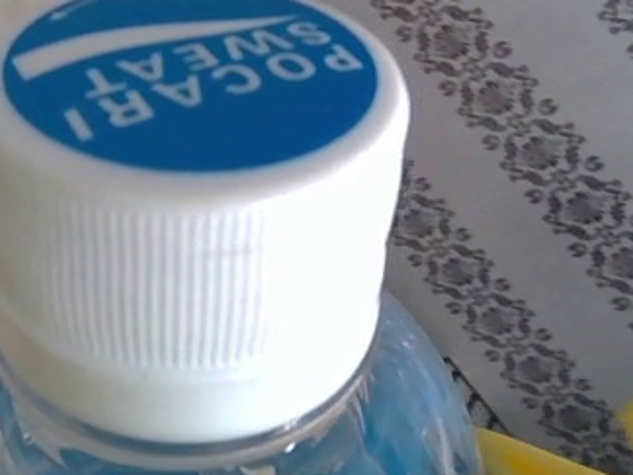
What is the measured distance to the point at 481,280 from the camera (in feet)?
2.479

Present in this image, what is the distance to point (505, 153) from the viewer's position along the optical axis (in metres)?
0.686

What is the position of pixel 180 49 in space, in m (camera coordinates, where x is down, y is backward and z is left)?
(-0.016, -0.062, 0.011)

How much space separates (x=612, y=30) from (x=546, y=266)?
0.704 feet

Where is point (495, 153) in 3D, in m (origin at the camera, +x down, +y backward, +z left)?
(-0.073, -0.691, -0.151)

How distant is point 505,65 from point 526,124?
5.3 centimetres

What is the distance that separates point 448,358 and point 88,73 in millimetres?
779

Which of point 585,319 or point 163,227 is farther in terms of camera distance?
point 585,319

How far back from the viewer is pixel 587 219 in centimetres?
68.7

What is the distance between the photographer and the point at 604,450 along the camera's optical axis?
2.591 ft

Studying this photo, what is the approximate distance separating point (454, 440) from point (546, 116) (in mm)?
619

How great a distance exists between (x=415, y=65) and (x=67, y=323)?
0.653m

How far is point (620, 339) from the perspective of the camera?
2.387 ft

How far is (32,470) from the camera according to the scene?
0.192ft

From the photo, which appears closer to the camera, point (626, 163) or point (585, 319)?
point (626, 163)

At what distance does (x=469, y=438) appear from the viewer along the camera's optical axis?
0.082 m

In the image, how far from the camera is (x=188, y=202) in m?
0.049

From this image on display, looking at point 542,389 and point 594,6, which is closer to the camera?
point 594,6

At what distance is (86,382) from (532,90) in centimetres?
63.9

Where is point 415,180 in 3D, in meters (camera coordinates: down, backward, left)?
(-0.053, -0.733, -0.089)

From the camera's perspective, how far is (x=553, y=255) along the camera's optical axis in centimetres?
71.5

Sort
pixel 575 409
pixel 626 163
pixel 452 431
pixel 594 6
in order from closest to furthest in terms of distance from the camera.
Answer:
pixel 452 431
pixel 594 6
pixel 626 163
pixel 575 409

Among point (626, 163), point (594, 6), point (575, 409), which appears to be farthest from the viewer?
point (575, 409)
